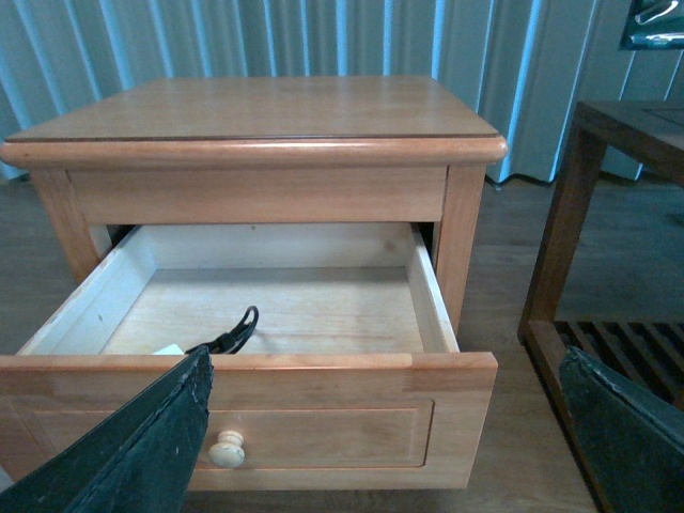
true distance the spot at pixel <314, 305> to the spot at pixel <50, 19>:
1.415 meters
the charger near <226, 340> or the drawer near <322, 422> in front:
the drawer
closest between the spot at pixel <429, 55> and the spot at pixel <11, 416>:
the spot at pixel <11, 416>
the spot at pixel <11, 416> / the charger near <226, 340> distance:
0.176 meters
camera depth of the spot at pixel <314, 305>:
0.498 meters
